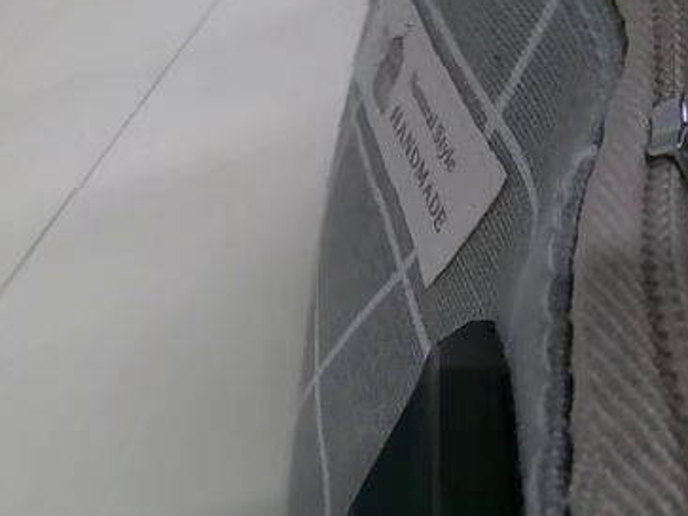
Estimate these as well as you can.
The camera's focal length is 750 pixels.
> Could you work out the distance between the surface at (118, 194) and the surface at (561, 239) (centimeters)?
Around 25.8 cm, point to point.
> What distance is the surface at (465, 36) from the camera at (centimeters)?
Looks like 11.6 cm.
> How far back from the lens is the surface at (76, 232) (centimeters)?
Estimated at 29.3 cm.
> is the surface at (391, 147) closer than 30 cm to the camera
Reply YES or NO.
YES.
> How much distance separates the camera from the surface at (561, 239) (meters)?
Looks like 0.068 m.
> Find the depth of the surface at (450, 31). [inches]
The surface at (450, 31) sits about 4.8 in away.
